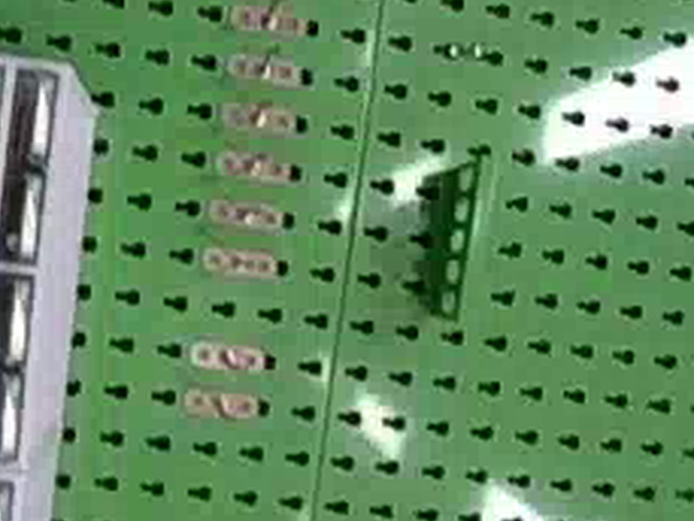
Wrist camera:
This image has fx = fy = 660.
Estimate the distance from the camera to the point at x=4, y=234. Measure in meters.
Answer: About 0.502 m from the camera.
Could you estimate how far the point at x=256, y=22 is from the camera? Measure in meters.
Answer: The depth is 0.703 m.
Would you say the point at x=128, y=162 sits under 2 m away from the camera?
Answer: yes
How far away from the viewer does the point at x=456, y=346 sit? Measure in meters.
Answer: Somewhere near 0.747 m.
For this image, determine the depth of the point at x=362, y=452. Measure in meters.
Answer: Maybe 0.724 m.
